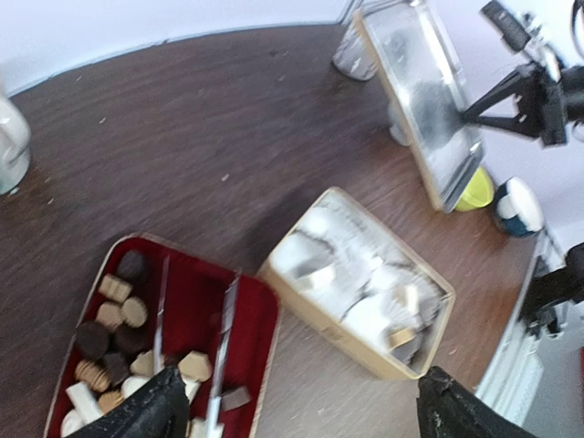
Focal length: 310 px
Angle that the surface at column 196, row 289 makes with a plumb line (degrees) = 89
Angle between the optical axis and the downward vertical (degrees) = 34
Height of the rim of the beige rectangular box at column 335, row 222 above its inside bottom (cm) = 4
